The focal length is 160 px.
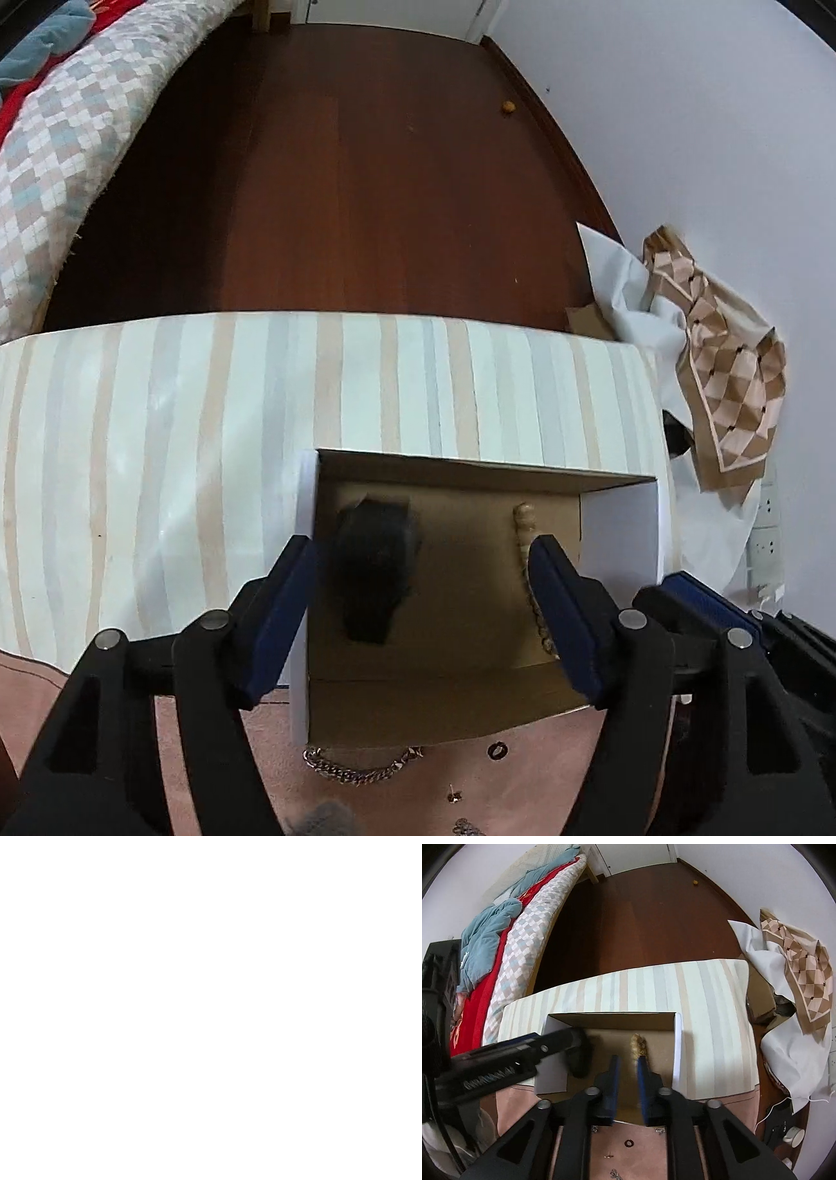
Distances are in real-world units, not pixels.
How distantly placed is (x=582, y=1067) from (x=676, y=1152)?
0.217m

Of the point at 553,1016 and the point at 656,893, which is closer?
the point at 553,1016

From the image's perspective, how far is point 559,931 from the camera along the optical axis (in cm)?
117.3

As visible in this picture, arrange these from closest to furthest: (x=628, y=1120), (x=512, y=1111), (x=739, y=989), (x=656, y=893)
(x=628, y=1120)
(x=739, y=989)
(x=512, y=1111)
(x=656, y=893)

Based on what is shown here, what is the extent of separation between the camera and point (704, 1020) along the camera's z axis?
0.693ft

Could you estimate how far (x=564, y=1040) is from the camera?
7.51 inches

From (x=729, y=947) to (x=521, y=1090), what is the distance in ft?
3.448

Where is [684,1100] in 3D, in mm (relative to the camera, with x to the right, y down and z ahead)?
(28, 40, 68)

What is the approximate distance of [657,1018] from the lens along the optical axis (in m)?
0.177

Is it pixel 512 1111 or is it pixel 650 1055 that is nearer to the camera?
pixel 650 1055

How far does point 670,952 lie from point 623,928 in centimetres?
39.3

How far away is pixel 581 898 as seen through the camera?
1.306m

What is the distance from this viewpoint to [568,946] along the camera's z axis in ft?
3.416

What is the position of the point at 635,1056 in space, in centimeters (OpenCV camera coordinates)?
(1.0, 5.3, 22.2)

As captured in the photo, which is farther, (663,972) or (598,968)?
(598,968)

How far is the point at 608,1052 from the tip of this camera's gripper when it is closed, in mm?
113

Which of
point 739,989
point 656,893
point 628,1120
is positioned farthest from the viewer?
point 656,893

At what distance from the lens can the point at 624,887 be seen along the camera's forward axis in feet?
3.773

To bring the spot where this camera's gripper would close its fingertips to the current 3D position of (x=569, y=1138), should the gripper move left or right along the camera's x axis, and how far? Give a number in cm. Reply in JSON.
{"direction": "left", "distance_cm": 2.4}

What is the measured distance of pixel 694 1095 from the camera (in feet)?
0.604

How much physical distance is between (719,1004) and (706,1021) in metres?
0.035

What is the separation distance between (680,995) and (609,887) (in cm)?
170.5

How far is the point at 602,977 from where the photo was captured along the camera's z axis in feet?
0.933

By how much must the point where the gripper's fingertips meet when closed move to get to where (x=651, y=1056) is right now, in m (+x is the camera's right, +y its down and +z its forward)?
(0.032, 0.015, 0.086)

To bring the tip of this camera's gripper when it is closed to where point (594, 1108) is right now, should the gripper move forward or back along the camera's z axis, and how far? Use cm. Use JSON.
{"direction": "back", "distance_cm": 6.0}

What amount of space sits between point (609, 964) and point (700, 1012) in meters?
0.750

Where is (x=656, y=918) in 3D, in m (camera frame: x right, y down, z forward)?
(0.184, -0.665, 0.890)
